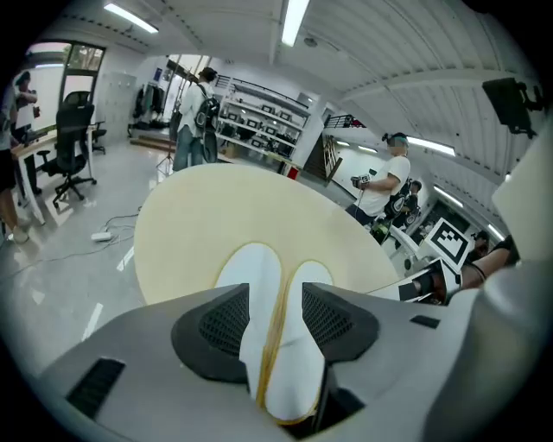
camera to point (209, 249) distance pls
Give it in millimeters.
~218 mm
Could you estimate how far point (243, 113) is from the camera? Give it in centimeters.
~245.9 cm
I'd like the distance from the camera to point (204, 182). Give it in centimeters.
~39.9 cm
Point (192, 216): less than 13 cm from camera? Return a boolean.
false
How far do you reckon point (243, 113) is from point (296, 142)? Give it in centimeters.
~148.9 cm
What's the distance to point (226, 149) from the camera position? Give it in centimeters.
~278.9 cm
